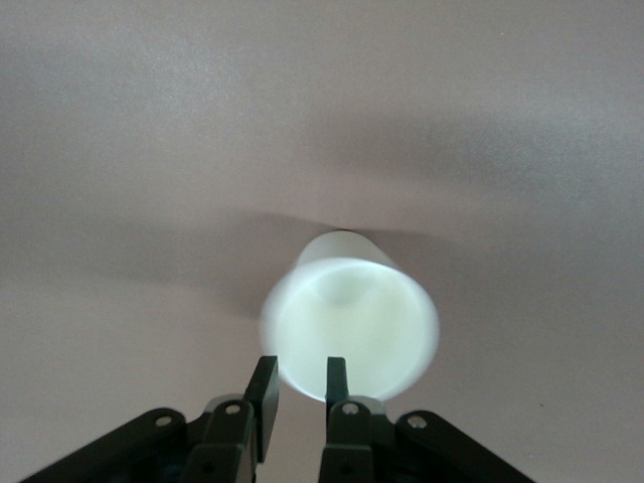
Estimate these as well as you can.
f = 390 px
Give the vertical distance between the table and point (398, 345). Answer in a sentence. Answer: Point (398, 345) is 6.2 cm above the table.
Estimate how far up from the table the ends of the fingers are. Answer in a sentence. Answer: The tool tip's height over the table is 10.7 cm.
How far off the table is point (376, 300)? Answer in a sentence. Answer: Measured up from the table, point (376, 300) is at 3.2 cm.
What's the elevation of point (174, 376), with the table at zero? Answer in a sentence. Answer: Relative to the table, the height of point (174, 376) is 0.0 cm.
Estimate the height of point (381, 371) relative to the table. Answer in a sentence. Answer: Point (381, 371) is 7.0 cm above the table.
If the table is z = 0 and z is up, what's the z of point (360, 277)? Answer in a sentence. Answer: Relative to the table, the height of point (360, 277) is 2.4 cm.
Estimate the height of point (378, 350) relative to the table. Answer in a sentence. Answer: Measured up from the table, point (378, 350) is at 5.9 cm.
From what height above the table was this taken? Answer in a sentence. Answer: The camera is 24.3 cm above the table.
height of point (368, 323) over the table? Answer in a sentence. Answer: Relative to the table, the height of point (368, 323) is 4.1 cm.
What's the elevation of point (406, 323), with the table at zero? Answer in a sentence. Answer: Relative to the table, the height of point (406, 323) is 5.5 cm.
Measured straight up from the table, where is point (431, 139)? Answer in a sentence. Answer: Point (431, 139) is 0.0 cm above the table.
